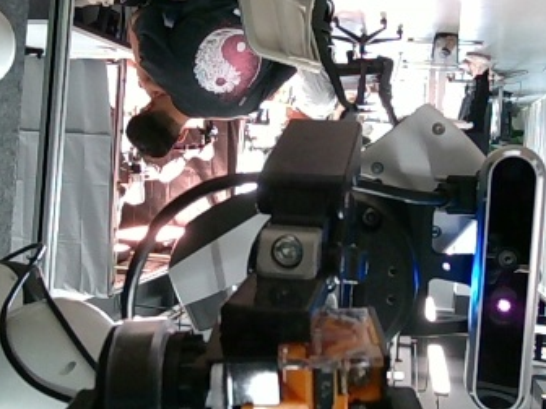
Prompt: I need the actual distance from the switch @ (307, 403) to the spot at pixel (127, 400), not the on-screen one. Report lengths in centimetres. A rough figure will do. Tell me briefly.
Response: Roughly 4 centimetres in a straight line.

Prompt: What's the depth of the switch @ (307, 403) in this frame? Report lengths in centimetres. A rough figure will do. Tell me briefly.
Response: Around 14 centimetres.

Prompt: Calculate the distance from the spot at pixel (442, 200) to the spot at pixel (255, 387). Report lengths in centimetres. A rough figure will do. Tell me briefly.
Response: About 16 centimetres, straight-line.

